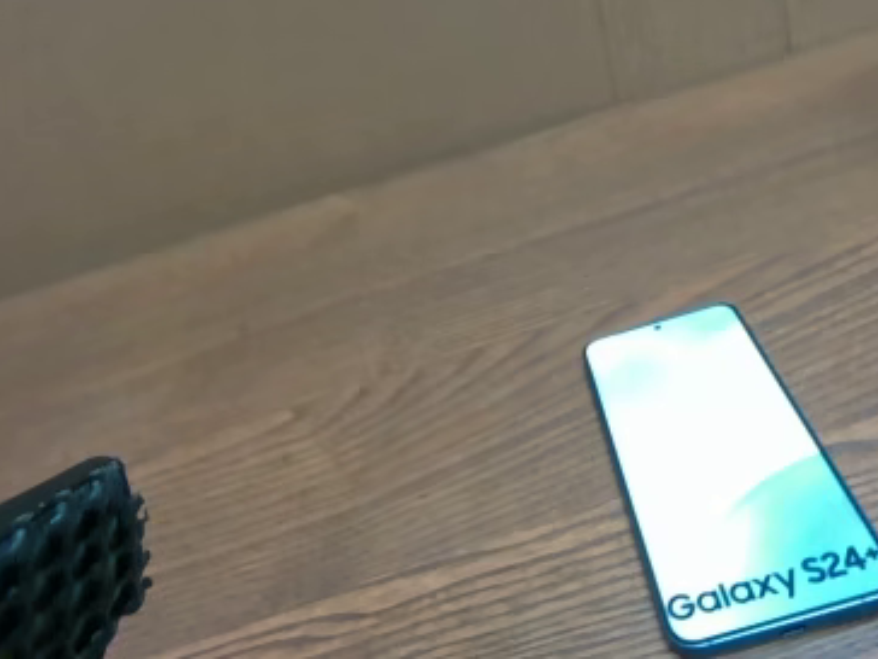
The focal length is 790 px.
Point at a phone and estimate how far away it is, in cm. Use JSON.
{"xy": [768, 561], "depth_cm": 25.5}
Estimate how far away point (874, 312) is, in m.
0.353
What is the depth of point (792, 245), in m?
0.415
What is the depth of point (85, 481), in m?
0.082
